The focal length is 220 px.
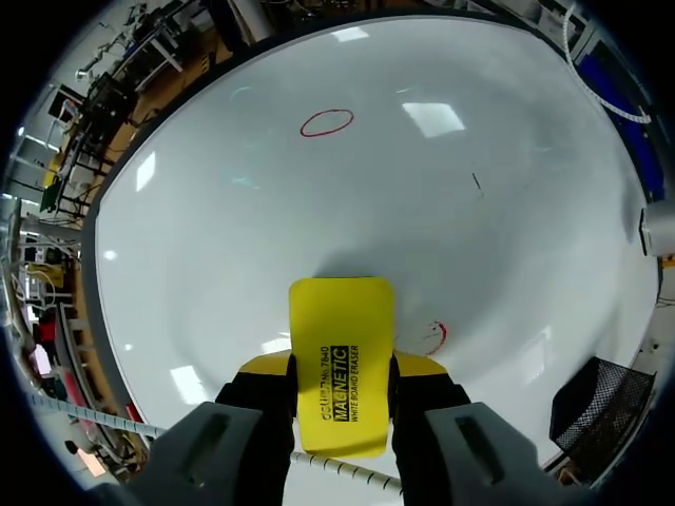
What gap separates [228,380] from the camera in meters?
0.13

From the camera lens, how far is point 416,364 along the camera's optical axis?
0.08m

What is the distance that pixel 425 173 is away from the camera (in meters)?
0.13

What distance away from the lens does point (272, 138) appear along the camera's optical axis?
0.467 ft

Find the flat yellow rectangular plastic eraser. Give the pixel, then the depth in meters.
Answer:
(340, 359), 0.088 meters

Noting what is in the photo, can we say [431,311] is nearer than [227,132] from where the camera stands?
Yes

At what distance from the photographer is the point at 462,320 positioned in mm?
116

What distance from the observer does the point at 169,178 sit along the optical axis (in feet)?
0.51

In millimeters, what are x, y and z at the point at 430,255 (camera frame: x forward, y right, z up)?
(122, 51, 1)

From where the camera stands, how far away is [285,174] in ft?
0.45

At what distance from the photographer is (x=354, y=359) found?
0.09 m

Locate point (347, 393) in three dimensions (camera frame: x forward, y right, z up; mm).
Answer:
(86, 2, -60)

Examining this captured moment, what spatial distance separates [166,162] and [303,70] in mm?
165

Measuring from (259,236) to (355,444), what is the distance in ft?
0.44

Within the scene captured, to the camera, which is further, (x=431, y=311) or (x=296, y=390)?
(x=431, y=311)

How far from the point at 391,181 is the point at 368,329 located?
0.09 meters

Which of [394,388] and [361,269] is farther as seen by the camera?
[361,269]

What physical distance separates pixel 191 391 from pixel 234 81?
1.003 ft
